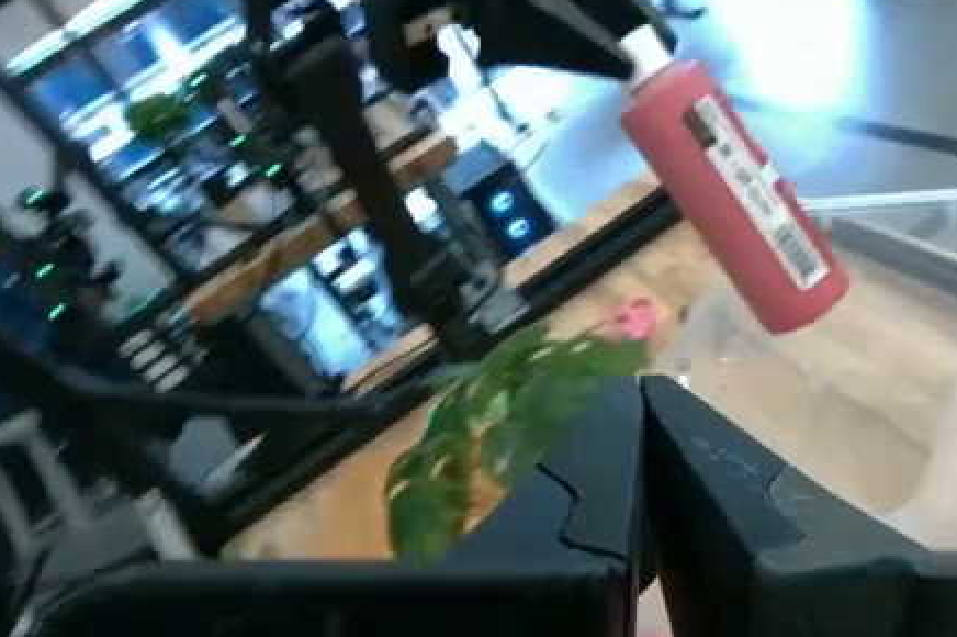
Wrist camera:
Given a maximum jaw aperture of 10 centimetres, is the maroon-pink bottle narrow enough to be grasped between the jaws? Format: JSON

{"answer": true}

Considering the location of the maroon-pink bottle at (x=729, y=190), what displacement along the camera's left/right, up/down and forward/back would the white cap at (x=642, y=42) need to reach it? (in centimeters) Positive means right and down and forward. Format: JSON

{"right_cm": 4.0, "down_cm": 7.0, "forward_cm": -0.4}

